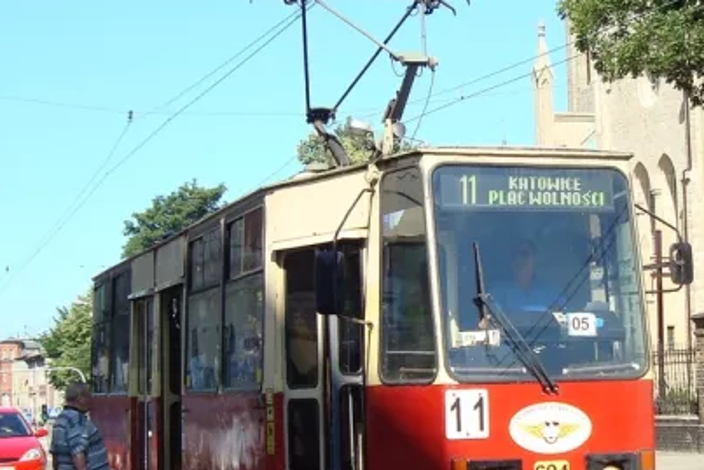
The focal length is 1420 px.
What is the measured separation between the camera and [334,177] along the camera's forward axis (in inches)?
377

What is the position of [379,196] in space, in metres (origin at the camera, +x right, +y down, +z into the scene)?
(0.18, -0.24, 9.10)

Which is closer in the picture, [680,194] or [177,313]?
[177,313]

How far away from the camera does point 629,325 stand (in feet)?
29.0

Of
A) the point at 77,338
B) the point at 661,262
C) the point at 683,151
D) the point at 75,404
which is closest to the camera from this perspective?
the point at 75,404

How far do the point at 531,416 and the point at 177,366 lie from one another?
6088 mm

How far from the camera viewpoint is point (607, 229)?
894 cm

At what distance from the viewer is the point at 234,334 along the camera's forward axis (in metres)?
11.2

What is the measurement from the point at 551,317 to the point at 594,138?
184 ft

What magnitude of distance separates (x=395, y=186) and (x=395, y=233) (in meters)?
0.32

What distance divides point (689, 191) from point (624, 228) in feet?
155

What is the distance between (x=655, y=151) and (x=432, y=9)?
42.5 metres

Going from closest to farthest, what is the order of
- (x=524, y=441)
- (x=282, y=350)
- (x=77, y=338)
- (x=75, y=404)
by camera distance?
(x=524, y=441) → (x=282, y=350) → (x=75, y=404) → (x=77, y=338)

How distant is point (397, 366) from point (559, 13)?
19816 millimetres

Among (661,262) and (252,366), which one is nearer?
(252,366)

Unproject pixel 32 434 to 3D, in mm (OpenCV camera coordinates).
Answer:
(-5381, 3370, 24260)

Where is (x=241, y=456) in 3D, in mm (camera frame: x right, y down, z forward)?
(-829, 1674, 10732)

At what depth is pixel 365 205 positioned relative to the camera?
9192mm

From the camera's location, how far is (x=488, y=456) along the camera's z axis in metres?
8.21

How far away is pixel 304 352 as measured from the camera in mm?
9817

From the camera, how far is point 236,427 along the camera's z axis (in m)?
10.9

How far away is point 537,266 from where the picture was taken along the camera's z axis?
871 cm

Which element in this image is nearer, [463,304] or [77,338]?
[463,304]
